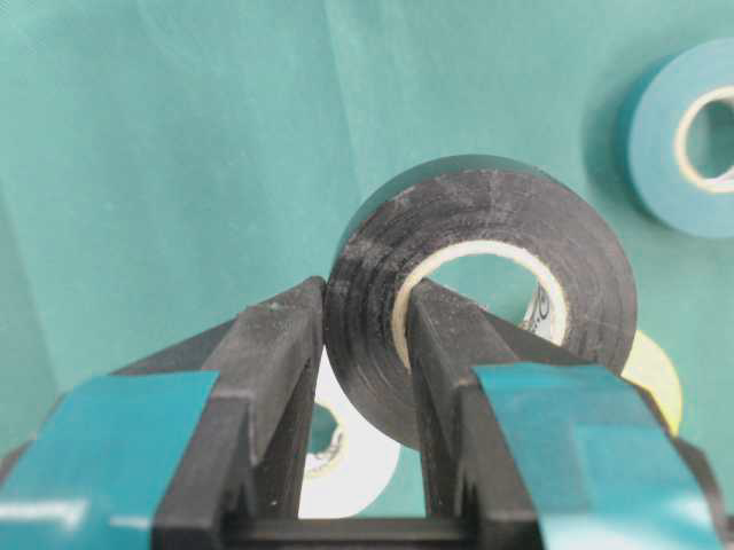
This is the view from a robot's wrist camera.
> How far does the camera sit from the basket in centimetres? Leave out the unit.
Basket not found
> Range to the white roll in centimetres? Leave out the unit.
29.1
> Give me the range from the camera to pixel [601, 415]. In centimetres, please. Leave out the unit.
7.7
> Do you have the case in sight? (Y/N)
N
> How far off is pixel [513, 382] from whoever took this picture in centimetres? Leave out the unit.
8.6
